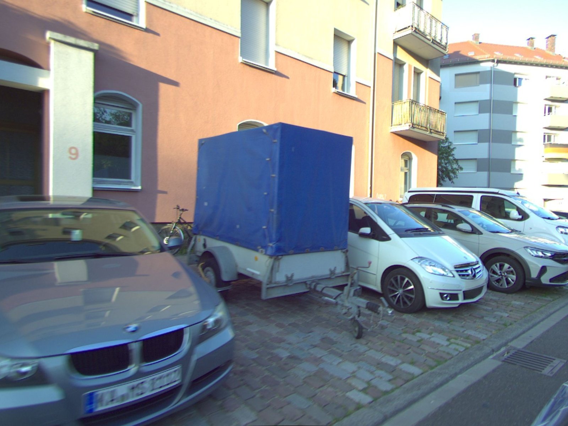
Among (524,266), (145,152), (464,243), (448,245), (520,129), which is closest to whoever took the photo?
(448,245)

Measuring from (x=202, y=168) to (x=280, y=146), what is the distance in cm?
208

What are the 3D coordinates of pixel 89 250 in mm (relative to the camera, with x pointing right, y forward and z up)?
(-1621, 2985, -304)

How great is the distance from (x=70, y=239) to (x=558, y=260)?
24.7ft

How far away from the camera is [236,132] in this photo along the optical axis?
4910mm

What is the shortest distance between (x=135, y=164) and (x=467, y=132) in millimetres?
35677

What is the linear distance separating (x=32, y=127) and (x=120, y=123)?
2.30 meters

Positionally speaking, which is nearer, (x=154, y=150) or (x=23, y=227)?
(x=23, y=227)

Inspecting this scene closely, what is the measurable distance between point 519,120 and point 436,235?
37.4 meters

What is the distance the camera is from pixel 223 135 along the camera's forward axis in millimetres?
5188

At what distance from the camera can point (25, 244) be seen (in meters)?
3.74

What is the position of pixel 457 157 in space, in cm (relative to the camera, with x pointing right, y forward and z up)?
(1598, 3208, 494)

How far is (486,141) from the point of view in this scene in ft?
113

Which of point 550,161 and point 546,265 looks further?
point 550,161

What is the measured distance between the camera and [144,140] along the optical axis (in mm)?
8126

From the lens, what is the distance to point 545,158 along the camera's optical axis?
35.3 metres

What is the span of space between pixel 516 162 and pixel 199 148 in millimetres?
38722

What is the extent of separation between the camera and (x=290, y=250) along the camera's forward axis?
4.31m

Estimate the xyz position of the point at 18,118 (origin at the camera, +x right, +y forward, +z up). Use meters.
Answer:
(-6.25, 8.41, 2.15)

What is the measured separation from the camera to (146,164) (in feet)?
26.9

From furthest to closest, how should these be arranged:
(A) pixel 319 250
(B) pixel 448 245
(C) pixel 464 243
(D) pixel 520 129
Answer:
(D) pixel 520 129
(C) pixel 464 243
(B) pixel 448 245
(A) pixel 319 250

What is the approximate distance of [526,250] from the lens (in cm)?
599

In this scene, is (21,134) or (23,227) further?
(21,134)
